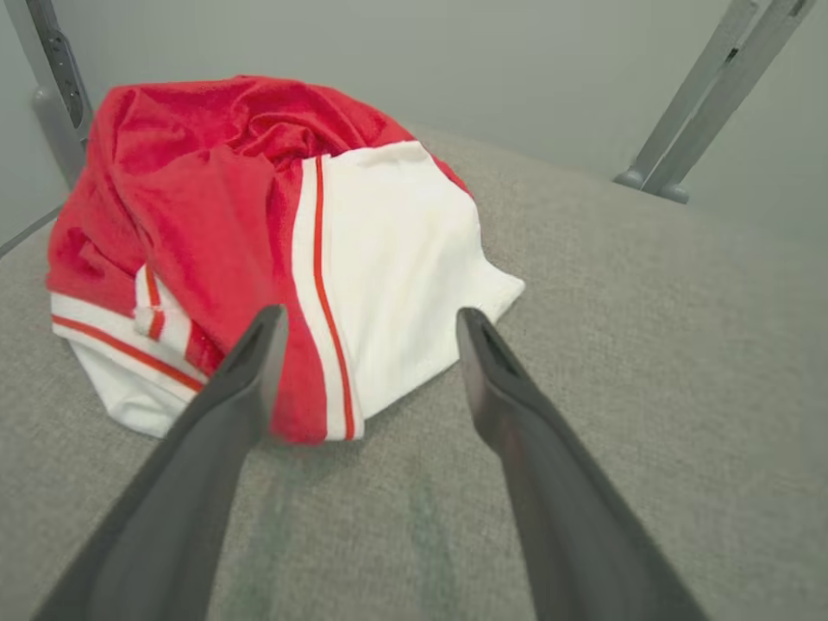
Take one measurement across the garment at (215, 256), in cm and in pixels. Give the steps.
Actual span ≈ 19.9 cm
Edge pixels: (48, 248), (499, 270)
Apparent span = √((499 − 48)² + (270 − 248)²) = 452 px
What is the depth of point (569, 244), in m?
0.245
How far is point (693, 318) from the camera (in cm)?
21.5
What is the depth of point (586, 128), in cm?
58.5
